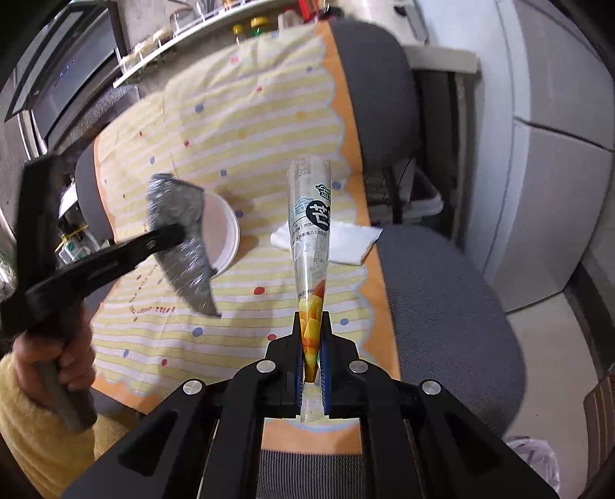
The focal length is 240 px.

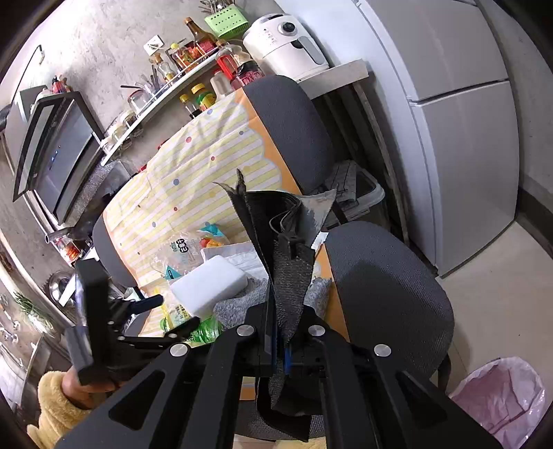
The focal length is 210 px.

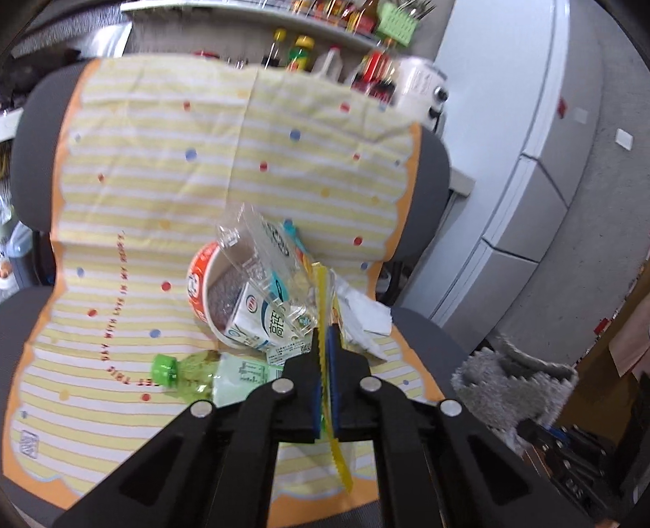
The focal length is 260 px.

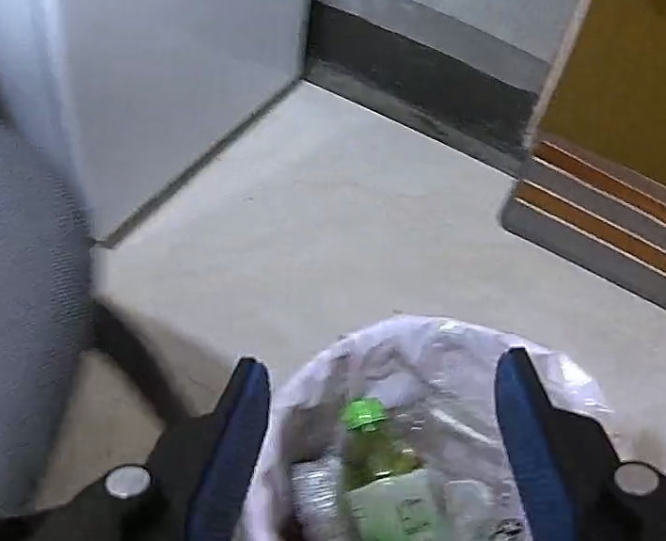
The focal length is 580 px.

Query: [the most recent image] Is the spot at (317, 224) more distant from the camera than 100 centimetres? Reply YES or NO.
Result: NO
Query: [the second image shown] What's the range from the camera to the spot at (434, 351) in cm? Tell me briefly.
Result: I'd say 15.5 centimetres.
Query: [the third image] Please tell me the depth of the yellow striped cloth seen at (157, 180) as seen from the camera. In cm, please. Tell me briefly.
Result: 26.6 centimetres.
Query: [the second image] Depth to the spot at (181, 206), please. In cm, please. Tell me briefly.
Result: About 44.1 centimetres.
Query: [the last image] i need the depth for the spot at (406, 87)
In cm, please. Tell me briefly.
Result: Around 103.1 centimetres.
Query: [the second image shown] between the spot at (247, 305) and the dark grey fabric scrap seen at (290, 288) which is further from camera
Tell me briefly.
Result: The spot at (247, 305).
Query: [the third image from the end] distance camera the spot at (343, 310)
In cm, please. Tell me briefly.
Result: The spot at (343, 310) sits about 26.5 centimetres away.
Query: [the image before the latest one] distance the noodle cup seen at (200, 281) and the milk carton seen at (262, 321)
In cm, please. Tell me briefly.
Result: Estimated: 8.2 centimetres.
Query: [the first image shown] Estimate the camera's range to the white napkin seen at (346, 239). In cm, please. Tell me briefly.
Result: Approximately 33.9 centimetres.
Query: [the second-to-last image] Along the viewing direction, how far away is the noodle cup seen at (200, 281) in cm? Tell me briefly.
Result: It's about 24.6 centimetres away.
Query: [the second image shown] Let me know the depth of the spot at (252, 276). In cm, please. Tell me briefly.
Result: Close to 34.1 centimetres.
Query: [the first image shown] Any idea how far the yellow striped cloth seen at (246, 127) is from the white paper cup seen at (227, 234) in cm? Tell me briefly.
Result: Around 17.0 centimetres.
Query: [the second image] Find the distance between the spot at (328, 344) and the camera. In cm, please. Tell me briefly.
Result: Estimated at 7.1 centimetres.
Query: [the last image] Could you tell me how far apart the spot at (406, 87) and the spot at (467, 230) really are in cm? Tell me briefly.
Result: The distance is about 32.5 centimetres.
